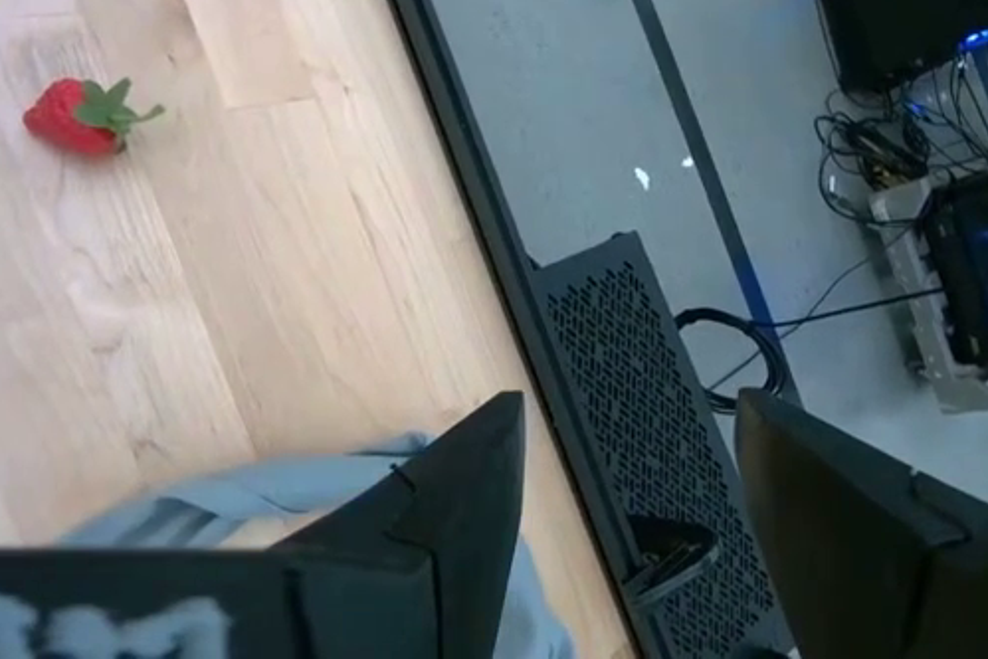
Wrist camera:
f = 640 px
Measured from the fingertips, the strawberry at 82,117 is 30.3 centimetres away.
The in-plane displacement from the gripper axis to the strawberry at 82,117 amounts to 22.6 centimetres to the left and 3.5 centimetres up.
